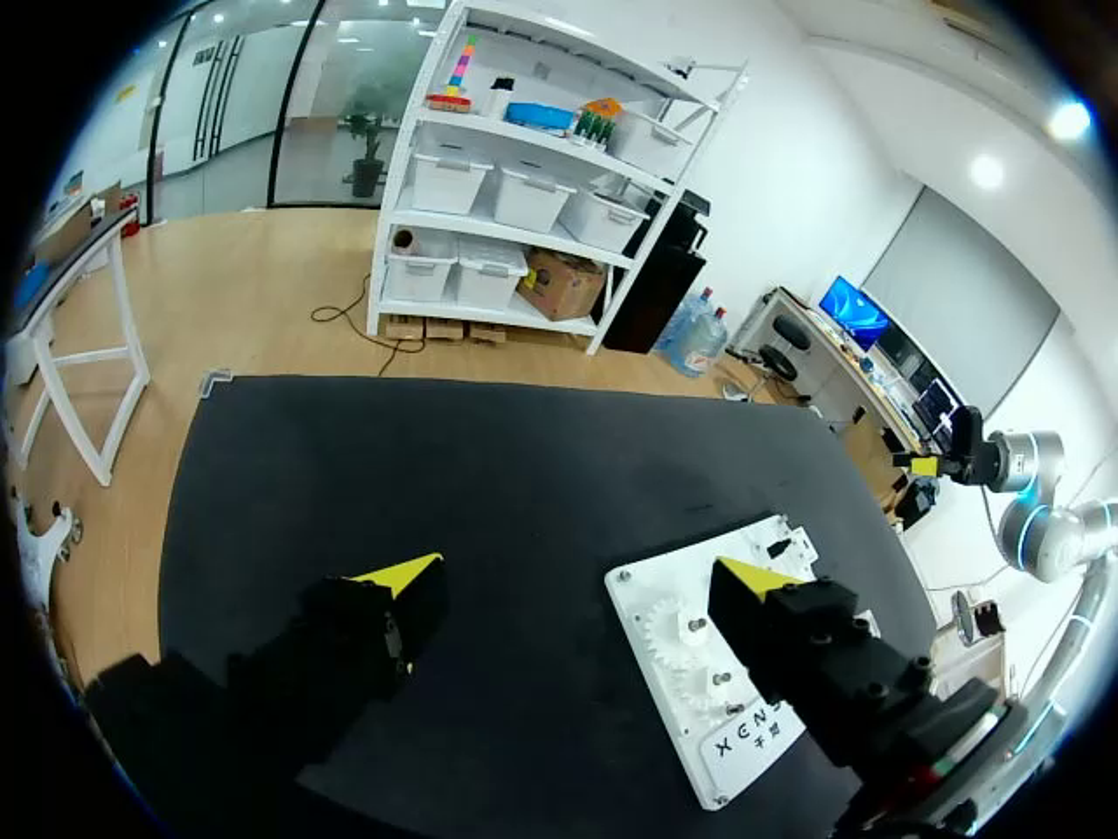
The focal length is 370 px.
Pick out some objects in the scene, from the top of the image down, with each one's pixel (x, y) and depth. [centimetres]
white metal shelf: [477, 123], 90.1 cm
white storage bin: [647, 144], 111.3 cm
white storage bin: [448, 179], 102.8 cm
white storage bin: [528, 198], 118.7 cm
white metal shelf: [481, 221], 119.5 cm
white storage bin: [610, 224], 136.7 cm
white storage bin: [489, 271], 138.1 cm
white storage bin: [421, 275], 127.7 cm
cardboard box: [561, 287], 153.9 cm
plastic water bottle: [694, 305], 202.1 cm
computer monitor: [848, 306], 228.7 cm
white metal shelf: [519, 312], 159.6 cm
cardboard box: [399, 325], 139.9 cm
cardboard box: [444, 329], 145.5 cm
cardboard box: [488, 332], 154.6 cm
plastic water bottle: [697, 348], 198.7 cm
white desk: [830, 373], 248.0 cm

